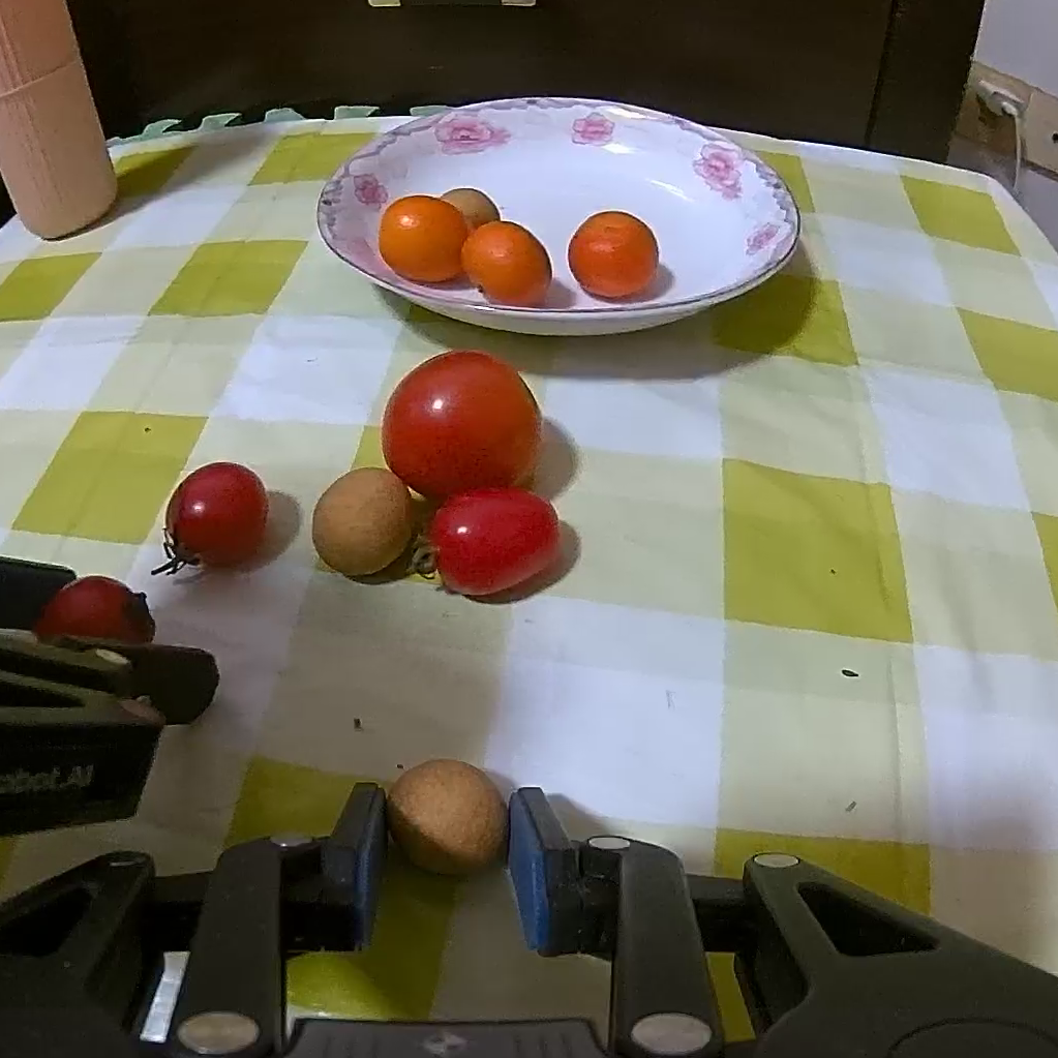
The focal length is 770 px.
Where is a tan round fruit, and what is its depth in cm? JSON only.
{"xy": [445, 806], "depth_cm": 14.0}
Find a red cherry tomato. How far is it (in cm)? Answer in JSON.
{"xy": [462, 423], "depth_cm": 19.6}
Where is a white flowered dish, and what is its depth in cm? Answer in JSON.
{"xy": [553, 162], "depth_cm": 30.7}
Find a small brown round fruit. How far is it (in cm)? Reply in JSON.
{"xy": [474, 204], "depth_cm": 26.3}
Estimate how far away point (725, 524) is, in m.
0.212
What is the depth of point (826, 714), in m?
0.179
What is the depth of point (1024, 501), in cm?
20.4
